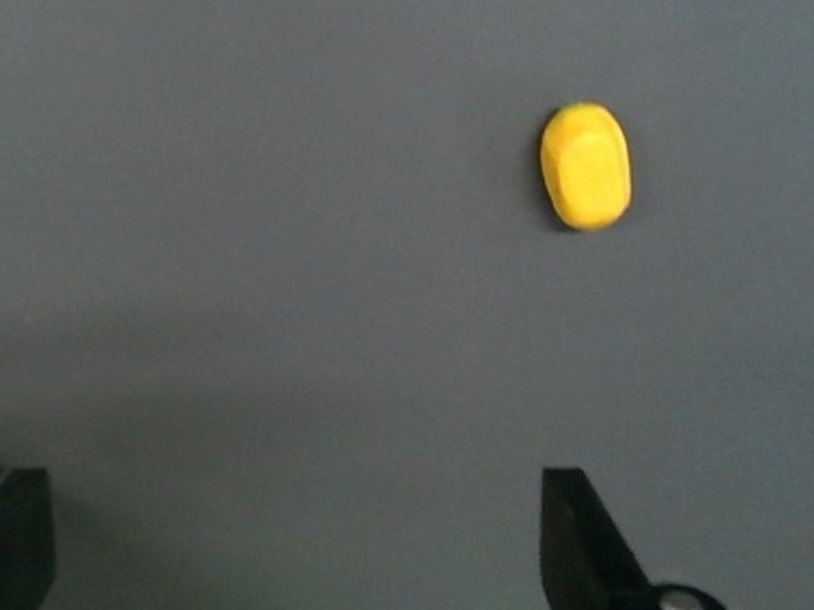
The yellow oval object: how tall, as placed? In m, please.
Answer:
0.044 meters.
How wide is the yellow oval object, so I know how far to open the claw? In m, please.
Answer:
0.051 meters.
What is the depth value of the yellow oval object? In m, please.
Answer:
0.501 meters.
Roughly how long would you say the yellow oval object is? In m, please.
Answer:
0.077 meters.
